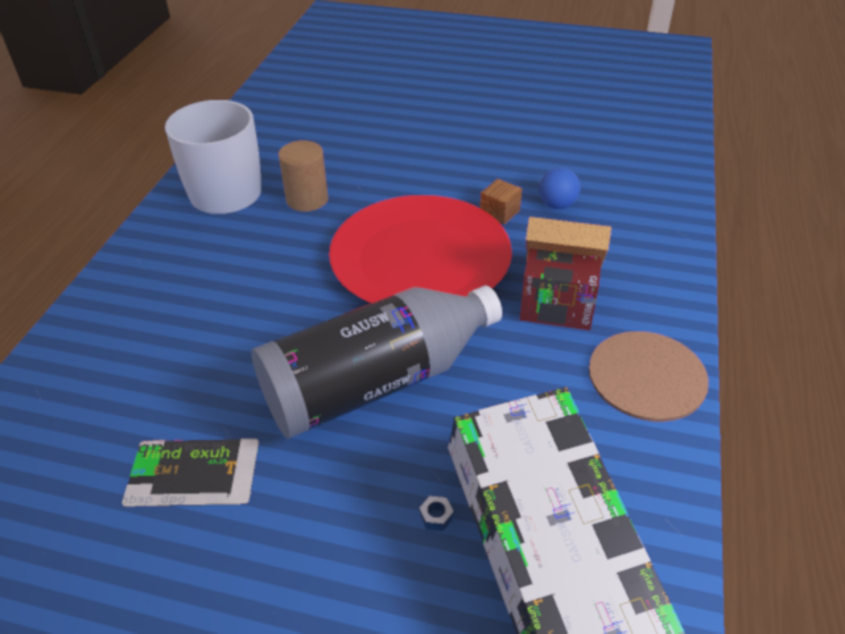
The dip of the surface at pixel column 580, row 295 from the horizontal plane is 90°.
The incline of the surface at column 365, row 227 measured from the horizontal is 21°.
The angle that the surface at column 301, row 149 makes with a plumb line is 90°.
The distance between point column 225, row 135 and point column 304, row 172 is 4 inches.
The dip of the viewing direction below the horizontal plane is 44°.
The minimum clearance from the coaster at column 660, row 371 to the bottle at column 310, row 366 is 3 inches.
